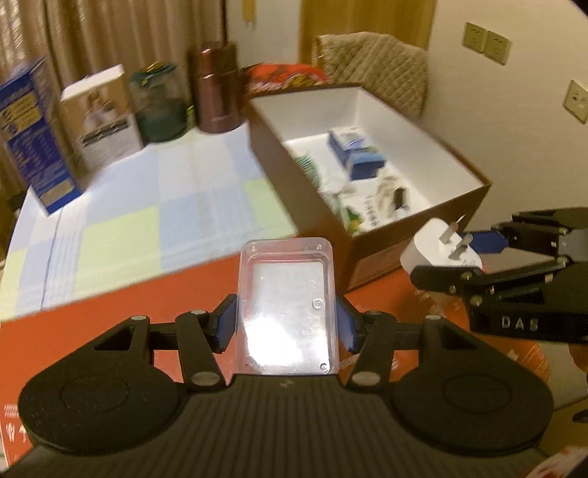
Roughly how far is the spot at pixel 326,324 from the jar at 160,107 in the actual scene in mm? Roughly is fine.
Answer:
Looks like 542 millimetres.
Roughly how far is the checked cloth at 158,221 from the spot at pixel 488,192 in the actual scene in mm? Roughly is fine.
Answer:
Looks like 946 millimetres.
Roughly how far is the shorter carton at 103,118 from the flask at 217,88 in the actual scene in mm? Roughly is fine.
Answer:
Looks like 240 millimetres.
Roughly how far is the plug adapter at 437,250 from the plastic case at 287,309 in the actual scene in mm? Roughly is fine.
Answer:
Looks like 111 millimetres.
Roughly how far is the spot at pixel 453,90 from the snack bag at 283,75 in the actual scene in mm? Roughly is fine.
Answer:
Looks like 607 millimetres.
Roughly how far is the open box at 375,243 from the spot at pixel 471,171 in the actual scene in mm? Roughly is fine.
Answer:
Looks like 217 millimetres.
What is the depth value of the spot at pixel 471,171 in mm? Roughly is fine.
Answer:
Its depth is about 323 millimetres.
